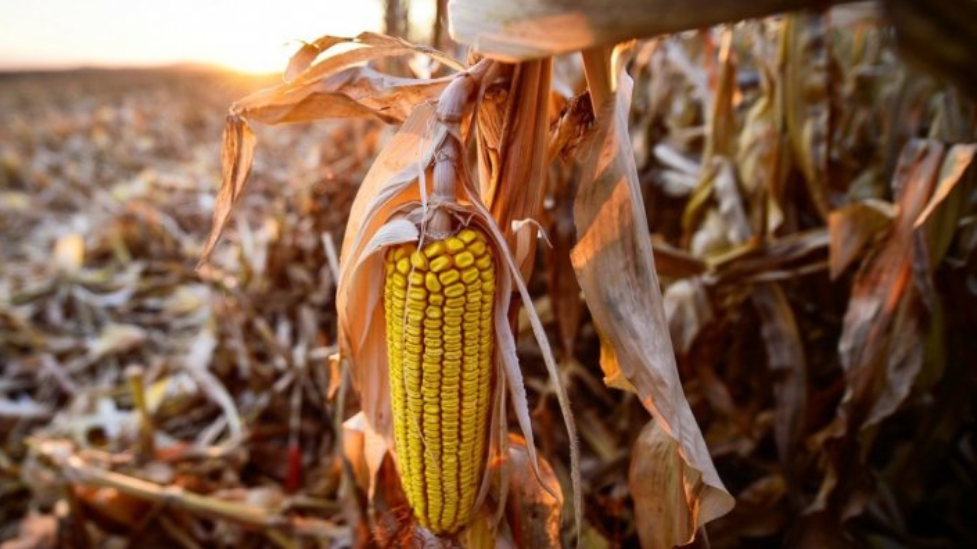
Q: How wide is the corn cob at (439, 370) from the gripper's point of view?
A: I'd put it at 6.0 cm.
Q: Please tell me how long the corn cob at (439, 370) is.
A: Probably 17.5 cm.
